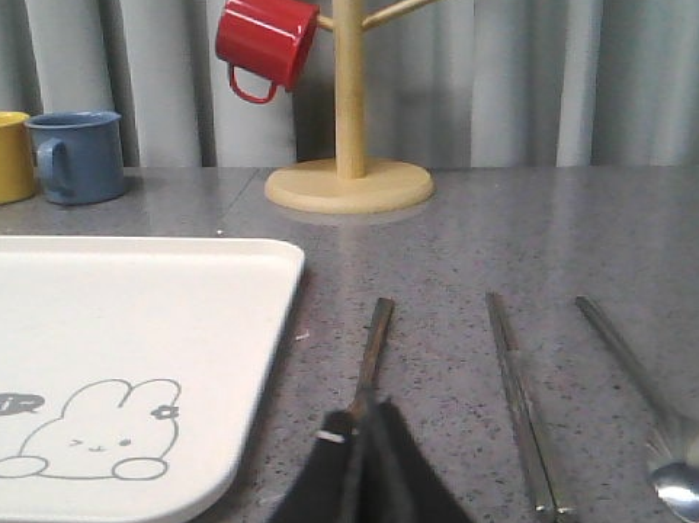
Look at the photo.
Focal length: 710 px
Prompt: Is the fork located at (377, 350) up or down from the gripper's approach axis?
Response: Down

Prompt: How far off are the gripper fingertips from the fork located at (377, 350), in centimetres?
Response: Roughly 22.7 cm

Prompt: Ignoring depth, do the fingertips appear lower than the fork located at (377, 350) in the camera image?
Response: Yes

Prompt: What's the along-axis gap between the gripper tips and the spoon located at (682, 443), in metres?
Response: Roughly 0.141 m

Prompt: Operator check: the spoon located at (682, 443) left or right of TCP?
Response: Right

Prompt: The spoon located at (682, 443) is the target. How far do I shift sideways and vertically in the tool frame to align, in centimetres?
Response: Right: 12.4 cm, down: 9.2 cm

